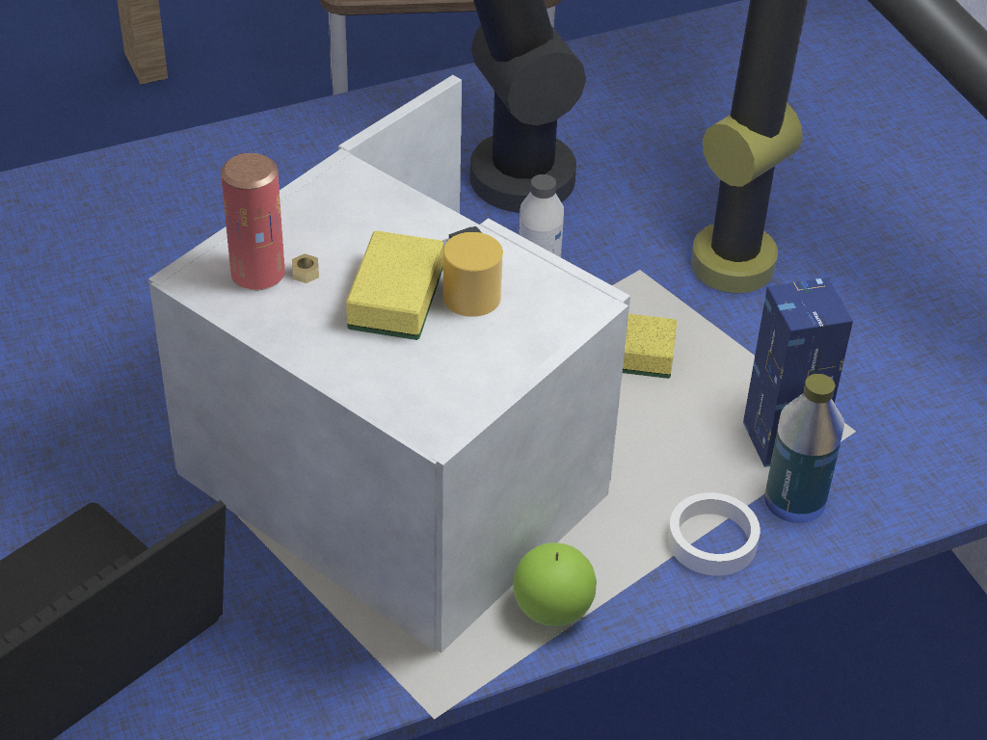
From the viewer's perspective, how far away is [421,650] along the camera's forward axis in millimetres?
1798

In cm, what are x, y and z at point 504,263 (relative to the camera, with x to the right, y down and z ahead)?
(1.1, -10.7, 180.1)

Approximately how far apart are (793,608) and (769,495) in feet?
3.111

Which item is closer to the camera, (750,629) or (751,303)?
(751,303)

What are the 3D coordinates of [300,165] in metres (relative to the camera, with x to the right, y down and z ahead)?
(-0.252, -0.267, 2.352)

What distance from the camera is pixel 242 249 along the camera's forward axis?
172.3cm

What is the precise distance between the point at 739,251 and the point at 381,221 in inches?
20.70

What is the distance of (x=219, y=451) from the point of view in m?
1.866

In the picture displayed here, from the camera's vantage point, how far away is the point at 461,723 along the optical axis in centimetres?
266.5

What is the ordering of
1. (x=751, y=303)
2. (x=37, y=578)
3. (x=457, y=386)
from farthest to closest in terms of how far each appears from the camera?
(x=751, y=303) → (x=37, y=578) → (x=457, y=386)

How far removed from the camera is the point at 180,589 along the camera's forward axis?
5.608ft

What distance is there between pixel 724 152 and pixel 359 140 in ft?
1.416

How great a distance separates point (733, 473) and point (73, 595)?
715 millimetres

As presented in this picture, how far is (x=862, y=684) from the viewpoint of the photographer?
8.969 ft

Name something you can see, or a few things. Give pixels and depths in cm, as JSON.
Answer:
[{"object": "bottle", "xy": [805, 453], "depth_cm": 185.7}]

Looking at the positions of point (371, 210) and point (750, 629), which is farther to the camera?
point (750, 629)

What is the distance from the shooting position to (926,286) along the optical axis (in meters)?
2.213

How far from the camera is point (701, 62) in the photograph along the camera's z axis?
2.543 m
